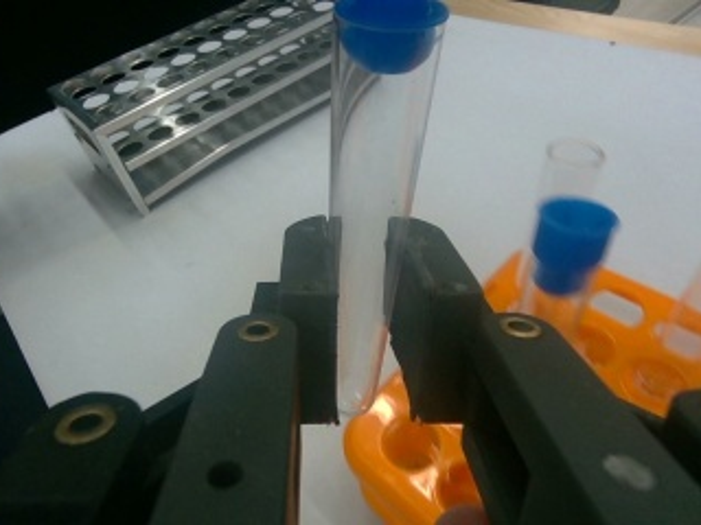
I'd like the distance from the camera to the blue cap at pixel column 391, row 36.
Approximately 0.055 metres.
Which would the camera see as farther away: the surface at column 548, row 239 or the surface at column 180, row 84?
The surface at column 180, row 84.
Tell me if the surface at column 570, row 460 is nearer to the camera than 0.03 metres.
No.
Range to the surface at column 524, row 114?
Approximately 0.360 metres.
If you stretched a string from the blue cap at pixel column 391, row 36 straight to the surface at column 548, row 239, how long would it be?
Approximately 0.067 metres.
